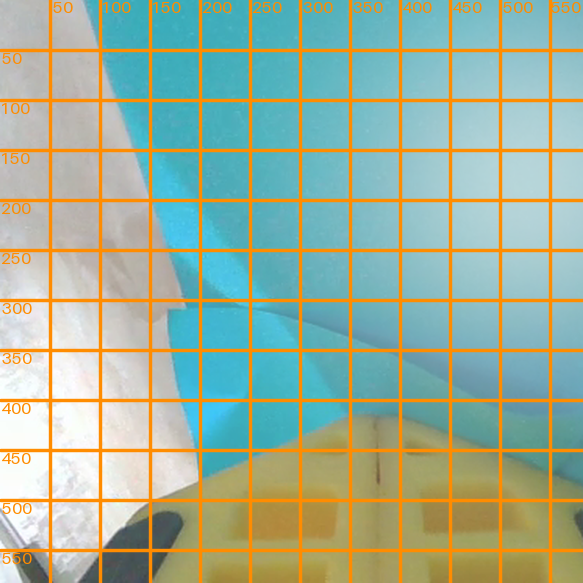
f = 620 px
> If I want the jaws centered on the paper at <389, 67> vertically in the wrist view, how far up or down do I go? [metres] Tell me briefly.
0.06 m up in the wrist view.
